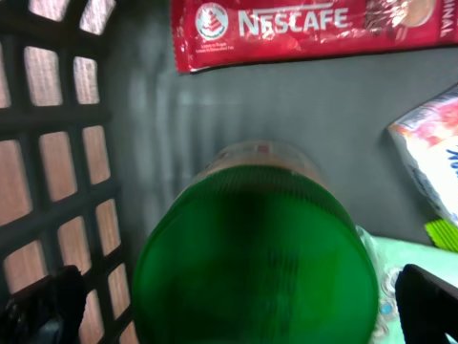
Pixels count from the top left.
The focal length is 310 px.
camera view, up or down, to get the fingers pointed at the packet at (229, 32)
(a) up
(b) down
a

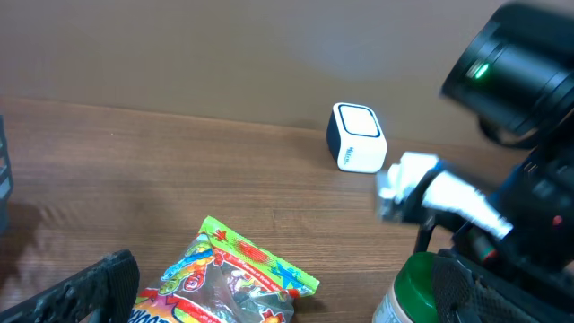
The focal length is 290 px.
camera view, up or down, to get the fingers pointed at the packet
(a) up
(b) down
b

